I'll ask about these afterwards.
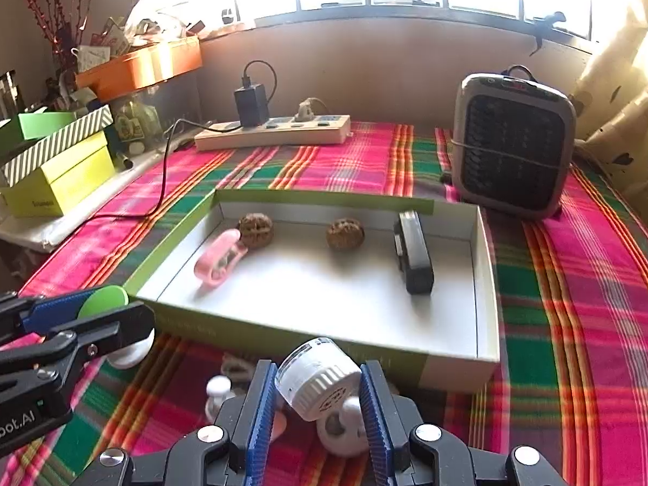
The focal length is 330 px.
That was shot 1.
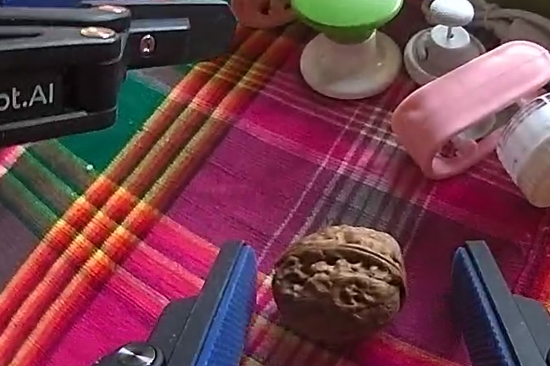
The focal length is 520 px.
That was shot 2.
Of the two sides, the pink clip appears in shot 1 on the left.
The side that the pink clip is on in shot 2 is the right.
